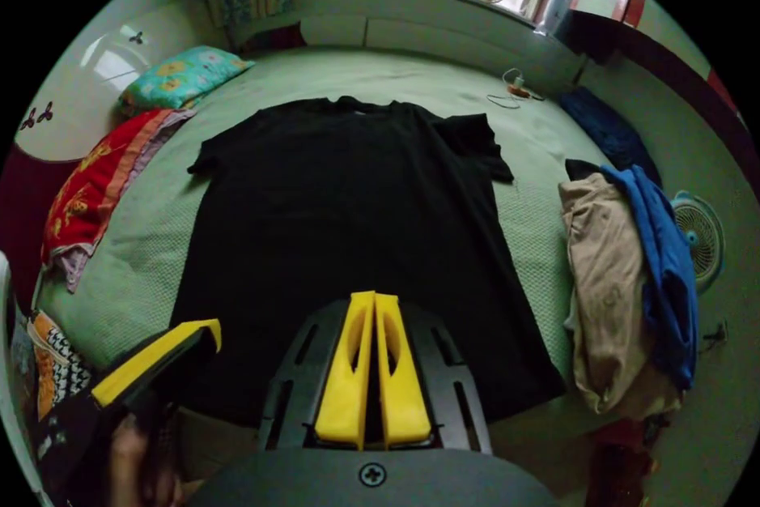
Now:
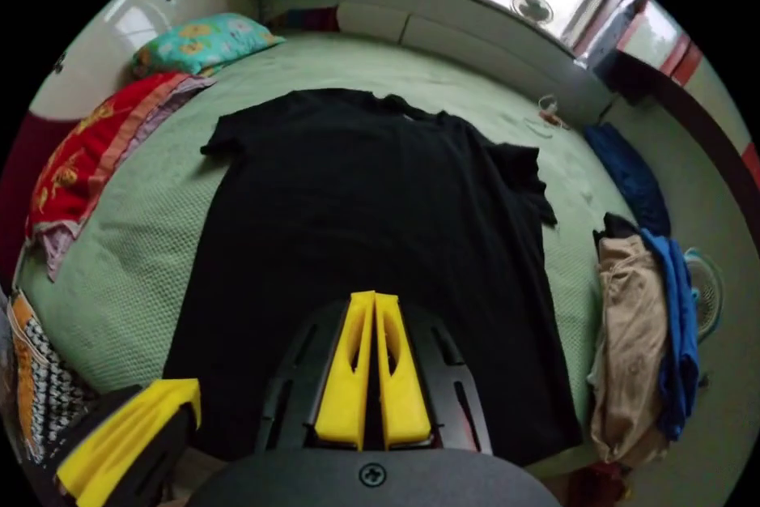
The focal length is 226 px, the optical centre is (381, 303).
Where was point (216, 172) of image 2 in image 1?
[201, 185]
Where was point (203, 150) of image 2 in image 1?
[190, 170]
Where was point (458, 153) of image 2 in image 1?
[404, 134]
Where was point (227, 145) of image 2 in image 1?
[208, 163]
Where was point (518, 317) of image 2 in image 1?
[467, 264]
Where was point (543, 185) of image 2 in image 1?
[498, 148]
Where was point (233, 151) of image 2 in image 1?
[213, 167]
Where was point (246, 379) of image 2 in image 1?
[224, 336]
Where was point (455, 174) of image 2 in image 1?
[400, 151]
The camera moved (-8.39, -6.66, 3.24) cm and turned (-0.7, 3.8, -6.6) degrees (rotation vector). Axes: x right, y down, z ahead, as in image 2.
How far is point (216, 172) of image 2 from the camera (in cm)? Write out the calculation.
In image 1: (201, 185)
Lens distortion: too large to triangulate
Estimated depth ≈ 27.6 cm
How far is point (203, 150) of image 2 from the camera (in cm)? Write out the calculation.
In image 1: (190, 170)
Lens distortion: too large to triangulate
Estimated depth ≈ 26.0 cm
